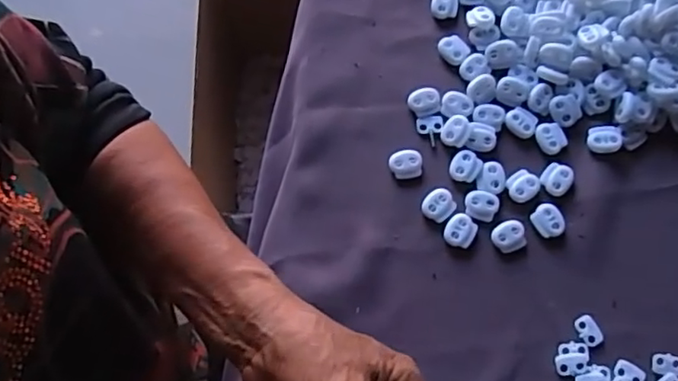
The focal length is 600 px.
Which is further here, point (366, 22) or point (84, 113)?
point (366, 22)

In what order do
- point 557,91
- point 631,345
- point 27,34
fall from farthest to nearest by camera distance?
point 557,91 → point 631,345 → point 27,34

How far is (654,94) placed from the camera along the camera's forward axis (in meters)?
0.41

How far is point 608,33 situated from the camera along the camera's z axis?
412mm

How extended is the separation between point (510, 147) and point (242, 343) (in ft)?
0.74

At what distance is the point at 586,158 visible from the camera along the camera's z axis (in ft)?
1.34

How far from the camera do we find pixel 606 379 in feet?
1.22

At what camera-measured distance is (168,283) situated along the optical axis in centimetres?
32.3

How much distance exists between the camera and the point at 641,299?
38.8 cm

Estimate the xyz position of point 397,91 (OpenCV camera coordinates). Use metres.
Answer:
(0.041, -0.070, 0.425)

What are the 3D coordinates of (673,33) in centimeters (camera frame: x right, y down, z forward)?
(22.8, -10.7, 40.8)

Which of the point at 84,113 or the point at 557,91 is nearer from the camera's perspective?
the point at 84,113

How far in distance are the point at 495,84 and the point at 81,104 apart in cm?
26.8

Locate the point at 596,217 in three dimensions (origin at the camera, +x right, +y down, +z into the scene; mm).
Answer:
(171, 18, 399)

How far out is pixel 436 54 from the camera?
0.43 m

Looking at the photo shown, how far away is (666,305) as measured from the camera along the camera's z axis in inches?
15.26

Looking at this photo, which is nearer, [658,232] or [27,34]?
[27,34]

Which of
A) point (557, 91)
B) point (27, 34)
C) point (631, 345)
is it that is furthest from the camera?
point (557, 91)

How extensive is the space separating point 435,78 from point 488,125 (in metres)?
0.05

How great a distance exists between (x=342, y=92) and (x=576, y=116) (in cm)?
16.3

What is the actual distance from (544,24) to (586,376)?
0.24 meters

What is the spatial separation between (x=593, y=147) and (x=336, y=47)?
0.19m

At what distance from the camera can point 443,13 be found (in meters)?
0.44
